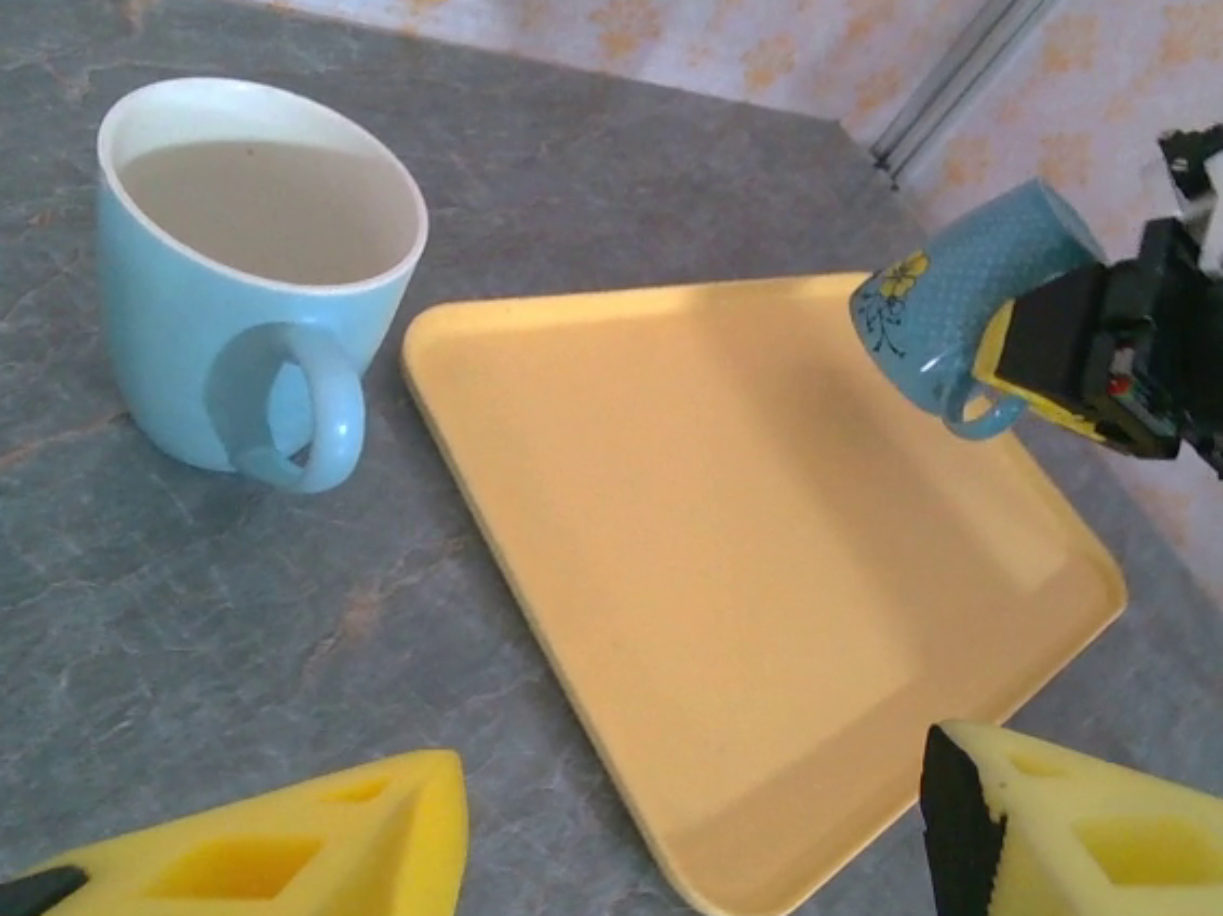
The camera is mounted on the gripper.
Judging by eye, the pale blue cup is 0.20 m from the camera.
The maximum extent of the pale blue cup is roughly 0.12 m.
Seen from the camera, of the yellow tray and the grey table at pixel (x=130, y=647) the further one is the yellow tray.
